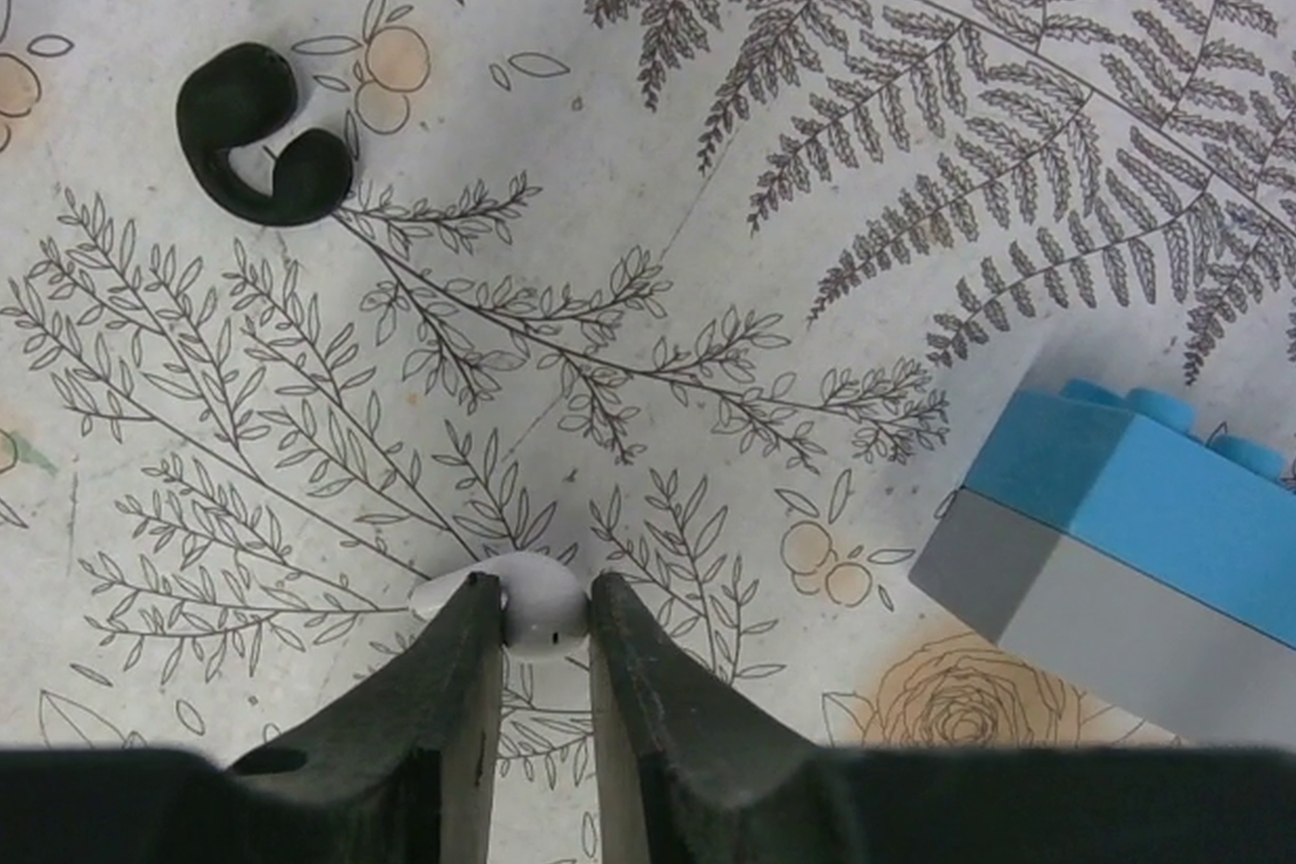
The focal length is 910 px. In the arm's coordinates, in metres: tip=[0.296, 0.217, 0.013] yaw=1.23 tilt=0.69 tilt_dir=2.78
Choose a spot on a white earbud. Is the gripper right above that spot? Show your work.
White earbud: at (533, 581)
Going straight down, the gripper lands at: (544, 593)
Offset right in the picture ≈ -0.002 m
Offset up in the picture ≈ 0.002 m
Picture right, in the arm's axes = (cos(yaw), sin(yaw)) = (cos(1.23), sin(1.23)) = (0.334, 0.942)
Picture up, in the arm's axes = (-sin(yaw), cos(yaw)) = (-0.942, 0.334)
Move = offset right × picture right + offset up × picture up = -0.002 × (0.334, 0.942) + 0.002 × (-0.942, 0.334) = (-0.003, -0.001) m
Goal = tip + move = (0.296, 0.217) + (-0.003, -0.001) = (0.293, 0.216) m
Length of the move = √((-0.003)² + (-0.001)²) = 0.003 m
Lined up (within 0.02 m)? 0.003 < 0.02, so yes
